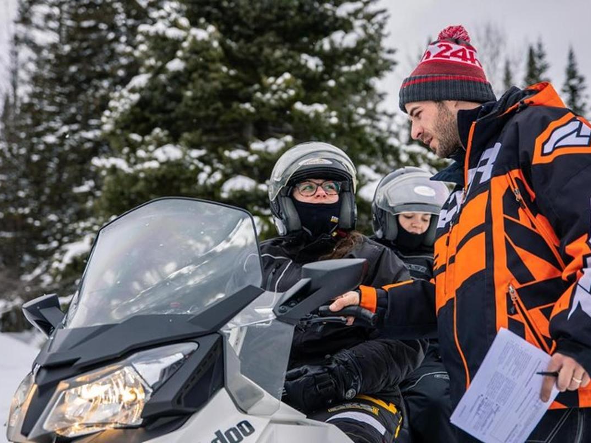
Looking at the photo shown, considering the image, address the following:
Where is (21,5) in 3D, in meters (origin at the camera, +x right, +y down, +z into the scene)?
(-9.59, -7.56, 20.16)

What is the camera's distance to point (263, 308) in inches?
64.3

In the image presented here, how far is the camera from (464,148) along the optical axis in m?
2.06

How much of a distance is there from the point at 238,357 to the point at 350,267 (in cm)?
41

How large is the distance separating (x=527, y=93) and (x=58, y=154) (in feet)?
56.9

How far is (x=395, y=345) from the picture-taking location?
2.61 m

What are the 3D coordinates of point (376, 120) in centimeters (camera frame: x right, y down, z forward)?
(172, -215, 1212)

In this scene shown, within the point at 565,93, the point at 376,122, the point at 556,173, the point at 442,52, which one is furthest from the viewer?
the point at 565,93

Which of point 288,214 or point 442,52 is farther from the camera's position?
point 288,214

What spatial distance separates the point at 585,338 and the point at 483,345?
36 centimetres

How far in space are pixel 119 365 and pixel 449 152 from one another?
1429 mm

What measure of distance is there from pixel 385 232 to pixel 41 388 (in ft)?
11.4

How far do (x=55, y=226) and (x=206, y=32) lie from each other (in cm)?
1008

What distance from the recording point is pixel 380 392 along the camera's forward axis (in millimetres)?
2561

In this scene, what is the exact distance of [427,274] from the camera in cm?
412

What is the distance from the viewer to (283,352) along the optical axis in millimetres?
1666

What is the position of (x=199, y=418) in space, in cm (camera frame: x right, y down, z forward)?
(-23, 47, 136)

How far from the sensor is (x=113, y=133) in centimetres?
1023

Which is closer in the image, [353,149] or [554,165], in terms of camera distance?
[554,165]

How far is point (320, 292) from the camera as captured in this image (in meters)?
1.64

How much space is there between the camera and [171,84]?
33.9 feet

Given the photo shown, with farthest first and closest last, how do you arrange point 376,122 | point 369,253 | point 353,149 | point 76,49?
point 76,49 > point 376,122 > point 353,149 > point 369,253

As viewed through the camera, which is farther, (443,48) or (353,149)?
(353,149)
